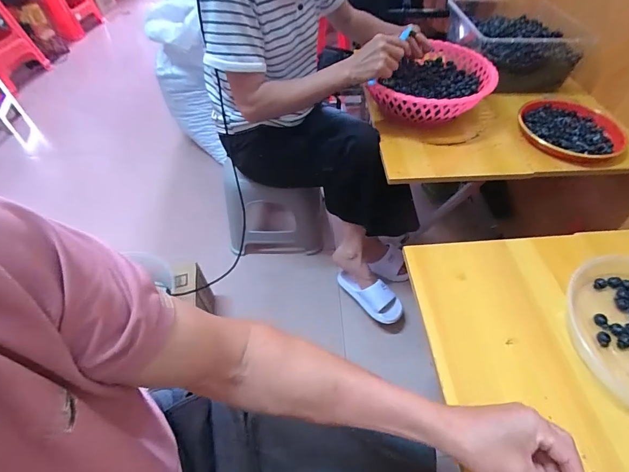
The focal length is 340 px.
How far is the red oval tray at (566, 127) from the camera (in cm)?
76.9
